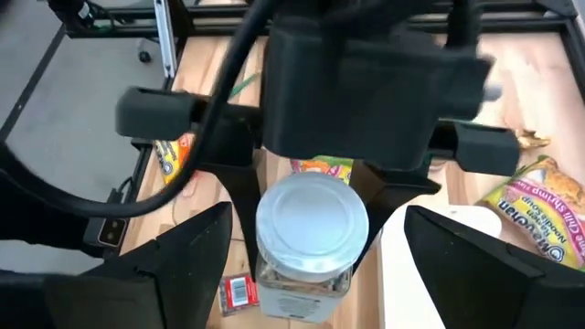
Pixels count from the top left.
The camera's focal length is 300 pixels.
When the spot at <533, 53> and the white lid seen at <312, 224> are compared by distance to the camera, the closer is the white lid seen at <312, 224>.
